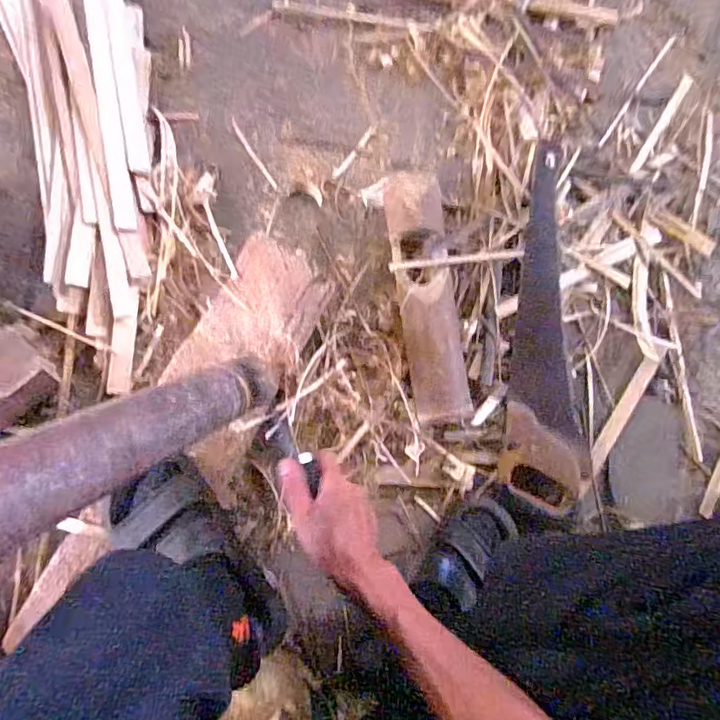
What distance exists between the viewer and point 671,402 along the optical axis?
69.3 centimetres

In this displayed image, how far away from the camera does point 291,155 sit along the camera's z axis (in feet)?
2.276

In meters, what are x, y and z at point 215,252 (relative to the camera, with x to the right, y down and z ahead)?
(-0.174, -0.129, 0.649)

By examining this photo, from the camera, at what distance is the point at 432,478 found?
2.090ft

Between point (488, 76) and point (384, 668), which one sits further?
point (488, 76)

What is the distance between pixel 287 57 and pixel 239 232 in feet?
0.819

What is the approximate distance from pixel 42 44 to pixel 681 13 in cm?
88.7

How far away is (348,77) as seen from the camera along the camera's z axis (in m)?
0.717

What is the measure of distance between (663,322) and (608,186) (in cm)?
20.6

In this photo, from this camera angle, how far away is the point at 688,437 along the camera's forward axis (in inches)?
26.73

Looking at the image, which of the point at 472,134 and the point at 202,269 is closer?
the point at 202,269

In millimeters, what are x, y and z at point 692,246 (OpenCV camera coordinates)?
(487, -165, 741)

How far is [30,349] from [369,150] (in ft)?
1.576

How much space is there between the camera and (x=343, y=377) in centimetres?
63.2

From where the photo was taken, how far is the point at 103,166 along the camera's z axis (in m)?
0.633

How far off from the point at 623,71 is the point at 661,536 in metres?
0.668

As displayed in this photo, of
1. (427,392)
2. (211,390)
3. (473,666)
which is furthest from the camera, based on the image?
(427,392)

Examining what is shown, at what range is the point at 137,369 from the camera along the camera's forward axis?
0.627 meters

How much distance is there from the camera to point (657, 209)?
73.6 cm

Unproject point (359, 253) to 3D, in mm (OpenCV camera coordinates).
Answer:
(0, -136, 680)

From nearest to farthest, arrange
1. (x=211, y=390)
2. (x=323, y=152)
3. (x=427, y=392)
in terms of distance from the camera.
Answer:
(x=211, y=390)
(x=427, y=392)
(x=323, y=152)

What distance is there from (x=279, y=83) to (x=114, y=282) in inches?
13.26

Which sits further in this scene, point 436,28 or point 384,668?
point 436,28
